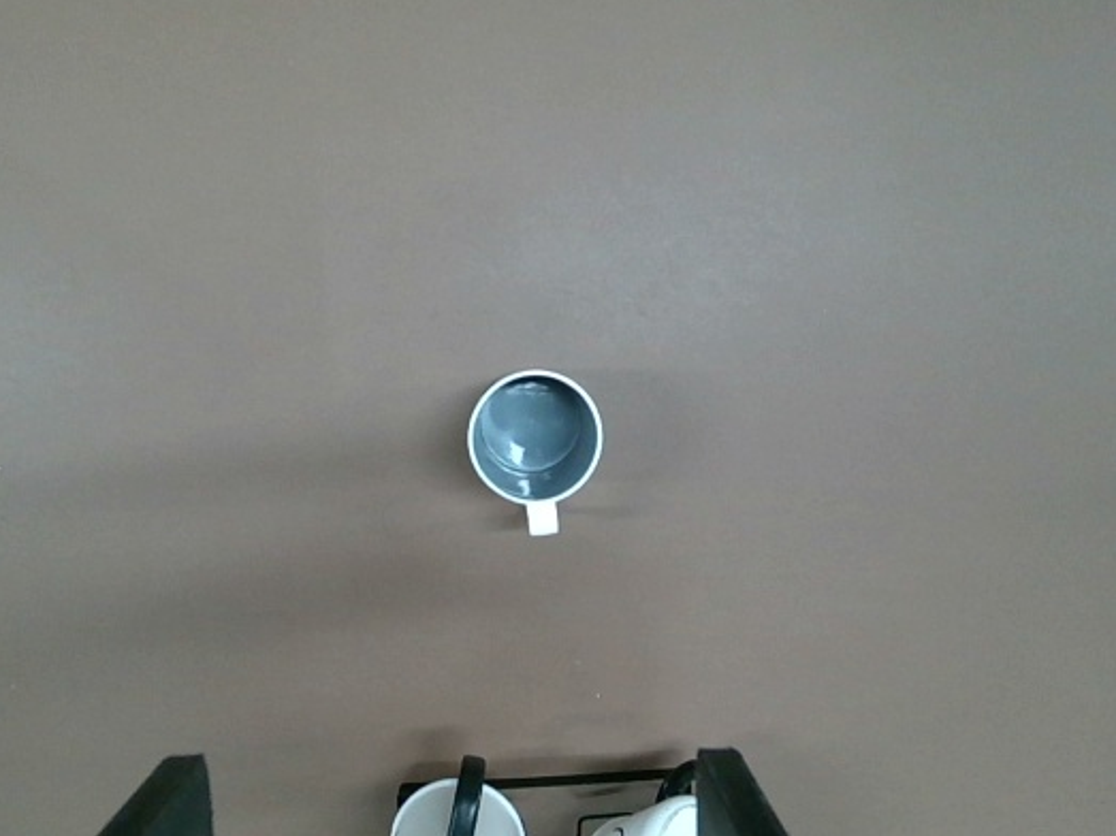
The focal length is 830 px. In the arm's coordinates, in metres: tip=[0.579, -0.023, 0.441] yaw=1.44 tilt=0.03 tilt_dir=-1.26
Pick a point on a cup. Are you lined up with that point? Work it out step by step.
Cup: at (534, 440)
Going straight down, the gripper lands at: (503, 475)
Gap right in the picture ≈ 0.022 m
Gap up in the picture ≈ 0.022 m
Picture right, in the arm's axes = (cos(yaw), sin(yaw)) = (cos(1.44), sin(1.44)) = (0.130, 0.991)
Picture up, in the arm's axes = (-sin(yaw), cos(yaw)) = (-0.991, 0.130)
Move = gap right × picture right + gap up × picture up = 0.022 × (0.130, 0.991) + 0.022 × (-0.991, 0.130) = (-0.019, 0.025) m
New position = tip + move = (0.579, -0.023) + (-0.019, 0.025) = (0.560, 0.002) m
Length of the move = √((-0.019)² + 0.025²) = 0.031 m
Lined up (within 0.02 m)? 0.031 ≥ 0.02, so no
